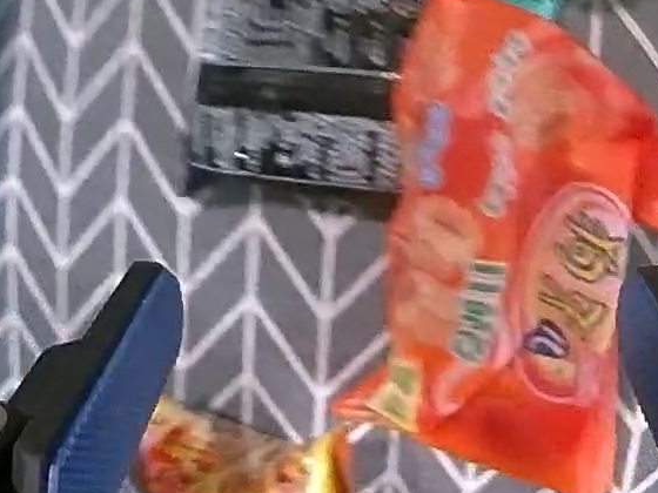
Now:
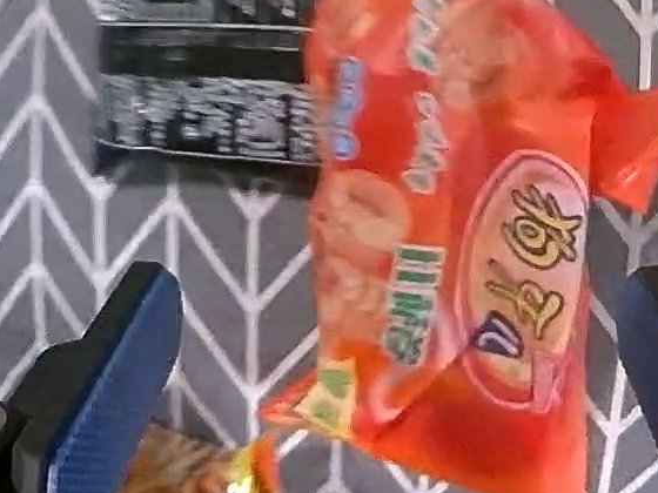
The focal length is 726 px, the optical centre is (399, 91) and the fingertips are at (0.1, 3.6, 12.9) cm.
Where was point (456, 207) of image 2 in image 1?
[520, 230]
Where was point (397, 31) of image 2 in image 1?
[479, 82]
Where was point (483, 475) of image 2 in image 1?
[527, 463]
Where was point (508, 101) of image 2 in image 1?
[568, 142]
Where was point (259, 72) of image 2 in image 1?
[348, 110]
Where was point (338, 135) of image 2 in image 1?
[425, 167]
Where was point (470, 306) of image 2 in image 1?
[525, 314]
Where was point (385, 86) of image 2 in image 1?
[468, 128]
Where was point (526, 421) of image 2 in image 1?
[569, 414]
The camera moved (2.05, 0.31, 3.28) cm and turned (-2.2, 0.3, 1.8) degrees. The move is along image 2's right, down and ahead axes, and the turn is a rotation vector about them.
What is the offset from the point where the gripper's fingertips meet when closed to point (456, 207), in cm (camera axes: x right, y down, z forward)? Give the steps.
In image 1: (520, 230)
Lens distortion: small
Corrected for the turn = (520, 230) rotated by (2.2, -0.3, -1.8) degrees = (519, 197)
Disparity in x = 519 - 456 = 63 px
Pixels from centre = 519 - 399 = 120 px
Depth = (focal length * move right - pixels from centre * move ahead) / disparity = (726 * 2.05 - 120 * 3.28) / 63 = (1488.3 - 393.6) / 63 = 1094.7 / 63 = 17.4 cm
Right of the camera = (x - centre x) * depth / focal length = (456 - 399) * 17.4 / 726 = 1.4 cm
Down from the camera = (y - centre y) * depth / focal length = (207 - 91) * 17.4 / 726 = 2.8 cm
From the fingertips = (right, down, depth) - fingertips = (1.4, 2.8, 17.4) - (0.1, 3.6, 12.9) = (1.3, -0.8, 4.5) cm
Between the fingers? no
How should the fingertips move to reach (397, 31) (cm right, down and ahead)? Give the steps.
In image 1: (479, 82)
Lens distortion: small
Corrected for the turn = (479, 82) rotated by (2.2, -0.3, -1.8) degrees = (474, 52)
Disparity in x = 474 - 397 = 77 px
Pixels from centre = 474 - 399 = 75 px
Depth = (focal length * move right - pixels from centre * move ahead) / disparity = (726 * 2.05 - 75 * 3.28) / 77 = (1488.3 - 246) / 77 = 1242.3 / 77 = 16.1 cm
Right of the camera = (x - centre x) * depth / focal length = (397 - 399) * 16.1 / 726 = 0.0 cm
Down from the camera = (y - centre y) * depth / focal length = (31 - 91) * 16.1 / 726 = -1.3 cm
From the fingertips = (right, down, depth) - fingertips = (0.0, -1.3, 16.1) - (0.1, 3.6, 12.9) = (-0.1, -4.9, 3.2) cm
Between the fingers? no
